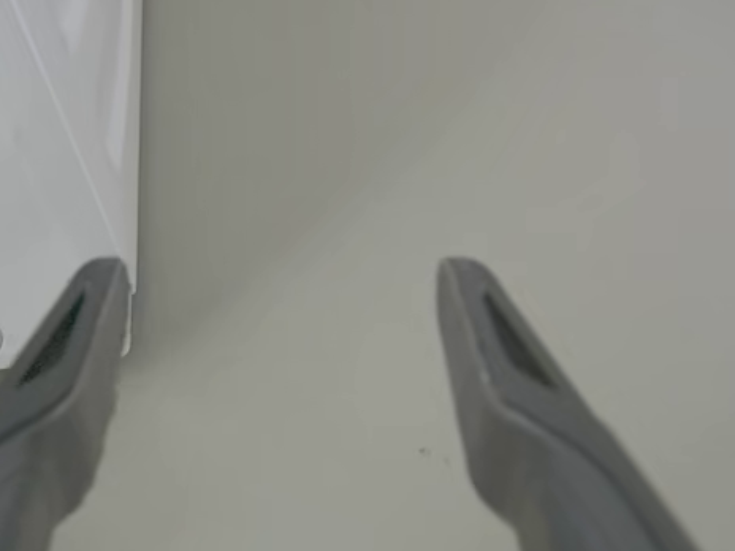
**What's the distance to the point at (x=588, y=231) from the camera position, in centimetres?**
52.5 centimetres

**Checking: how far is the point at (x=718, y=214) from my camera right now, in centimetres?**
53.2 centimetres

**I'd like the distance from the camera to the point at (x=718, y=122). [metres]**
0.573 metres

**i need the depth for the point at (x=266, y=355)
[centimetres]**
47.7 centimetres

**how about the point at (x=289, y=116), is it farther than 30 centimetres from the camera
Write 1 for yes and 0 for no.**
1

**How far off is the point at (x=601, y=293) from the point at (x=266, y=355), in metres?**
0.208 metres

